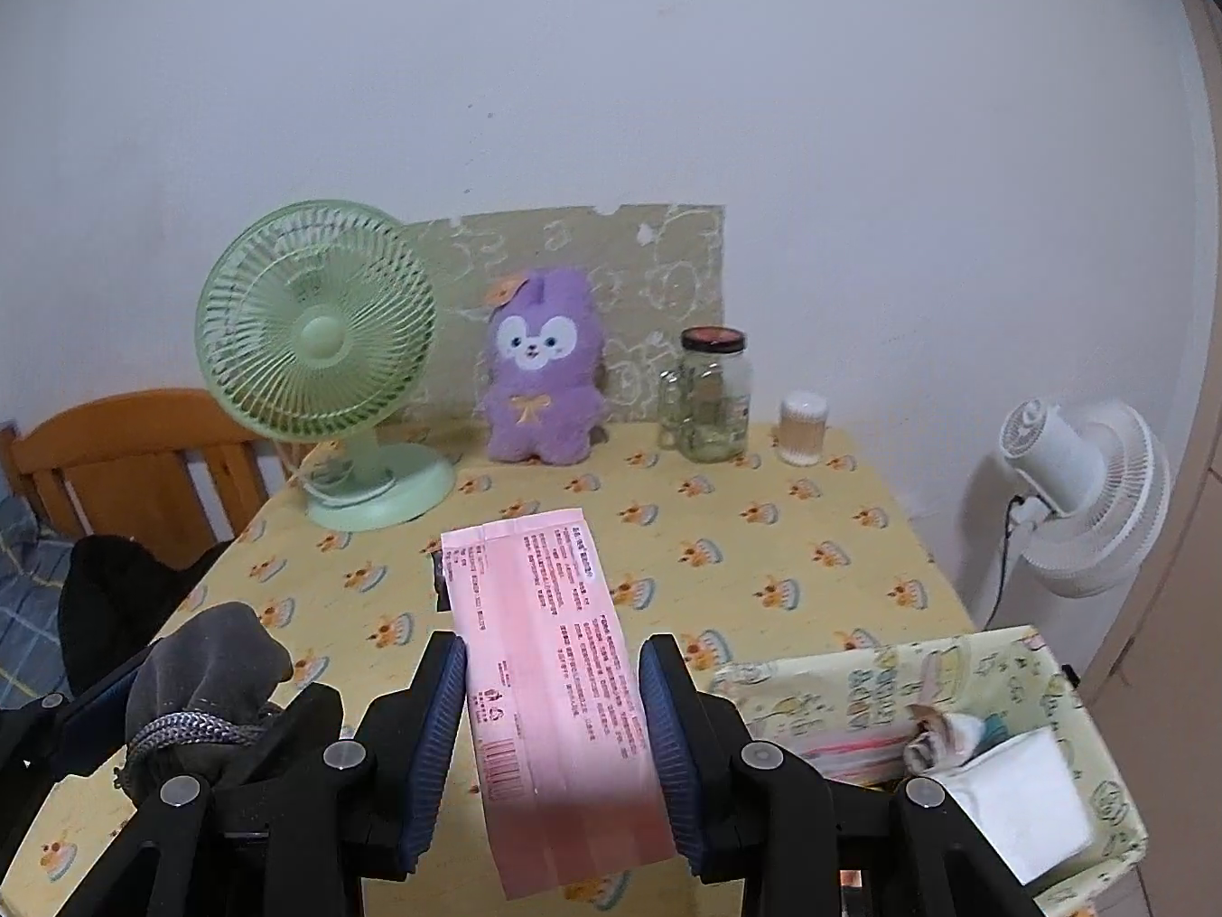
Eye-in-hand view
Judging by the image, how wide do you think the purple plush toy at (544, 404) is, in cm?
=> 11.8 cm
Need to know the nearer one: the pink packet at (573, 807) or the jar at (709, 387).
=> The pink packet
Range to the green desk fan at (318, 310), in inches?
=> 15.5 in
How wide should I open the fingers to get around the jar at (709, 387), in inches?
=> 3.9 in
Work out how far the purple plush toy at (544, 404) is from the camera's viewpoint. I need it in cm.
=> 59.4 cm
